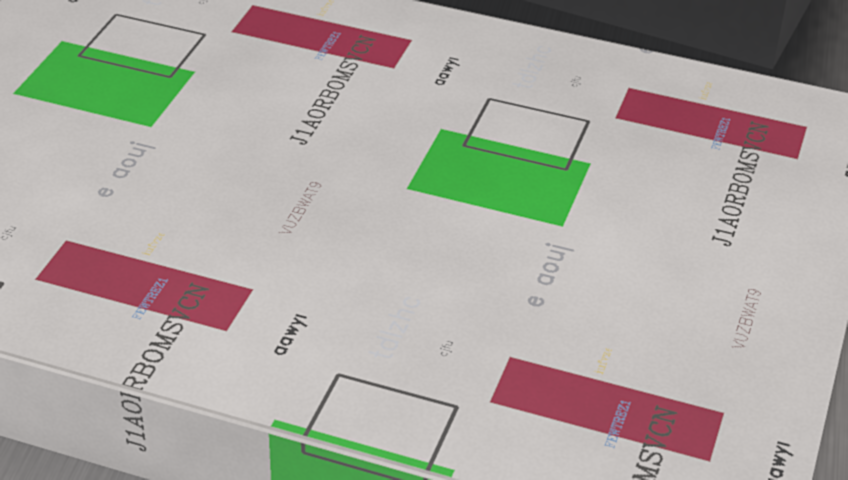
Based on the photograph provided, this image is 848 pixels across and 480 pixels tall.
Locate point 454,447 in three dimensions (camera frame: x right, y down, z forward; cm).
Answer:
(0.6, 4.1, 33.5)

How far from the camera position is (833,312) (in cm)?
36.8

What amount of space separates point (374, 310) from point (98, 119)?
9.6 centimetres

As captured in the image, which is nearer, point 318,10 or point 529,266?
point 529,266

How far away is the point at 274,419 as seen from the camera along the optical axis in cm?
33.9

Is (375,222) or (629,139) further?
(629,139)

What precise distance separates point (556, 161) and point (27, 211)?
126 millimetres

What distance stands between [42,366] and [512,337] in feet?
0.33

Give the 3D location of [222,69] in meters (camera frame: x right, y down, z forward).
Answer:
(-0.052, -0.044, 0.431)

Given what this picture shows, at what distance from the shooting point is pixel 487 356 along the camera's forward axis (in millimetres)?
355

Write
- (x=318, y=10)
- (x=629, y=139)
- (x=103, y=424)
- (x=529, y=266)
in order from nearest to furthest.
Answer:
(x=103, y=424), (x=529, y=266), (x=629, y=139), (x=318, y=10)

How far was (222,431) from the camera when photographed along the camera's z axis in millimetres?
342

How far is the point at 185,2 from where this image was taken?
455 millimetres

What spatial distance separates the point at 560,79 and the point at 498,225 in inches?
2.43

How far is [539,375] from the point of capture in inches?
13.81

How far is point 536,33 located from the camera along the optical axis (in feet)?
1.47

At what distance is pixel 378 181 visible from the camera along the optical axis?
39.8cm

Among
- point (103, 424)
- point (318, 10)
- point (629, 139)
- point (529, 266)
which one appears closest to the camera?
point (103, 424)

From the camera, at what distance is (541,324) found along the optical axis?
363 mm

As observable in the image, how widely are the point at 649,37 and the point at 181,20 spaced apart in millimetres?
140

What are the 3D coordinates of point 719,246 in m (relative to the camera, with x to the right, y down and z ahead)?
(0.068, 0.001, 0.384)

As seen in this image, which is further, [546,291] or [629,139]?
[629,139]

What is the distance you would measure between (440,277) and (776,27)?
0.16m
